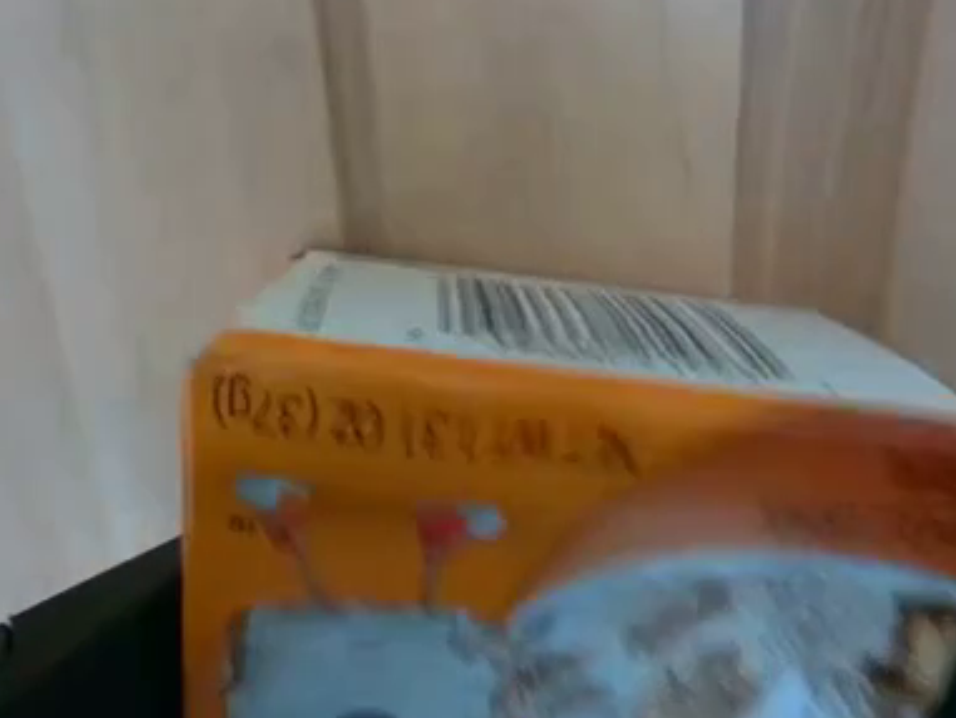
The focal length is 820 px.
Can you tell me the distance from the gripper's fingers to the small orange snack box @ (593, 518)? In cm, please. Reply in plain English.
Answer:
Right now, the small orange snack box @ (593, 518) is 4.1 cm from the gripper tips.
